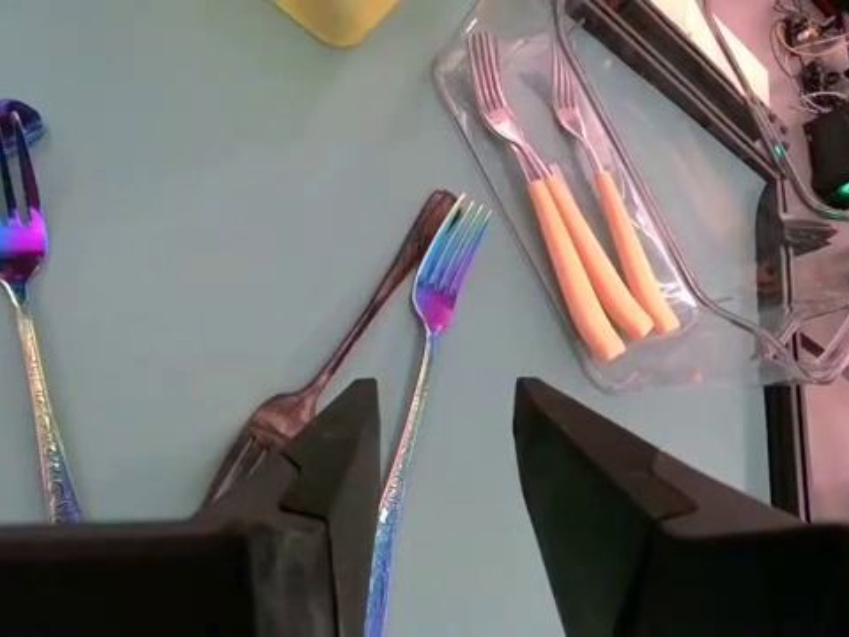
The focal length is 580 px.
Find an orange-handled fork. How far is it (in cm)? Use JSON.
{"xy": [563, 82], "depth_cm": 38.4}
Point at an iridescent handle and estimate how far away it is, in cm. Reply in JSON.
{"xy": [61, 498], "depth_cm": 18.1}
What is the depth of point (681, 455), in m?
0.35
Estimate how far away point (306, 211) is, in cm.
25.9
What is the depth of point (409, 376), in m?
0.26
